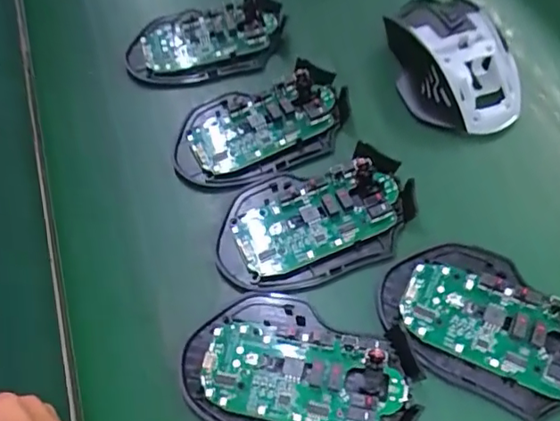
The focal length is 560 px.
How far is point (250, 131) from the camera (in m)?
0.348
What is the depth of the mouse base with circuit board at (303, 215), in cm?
31.9
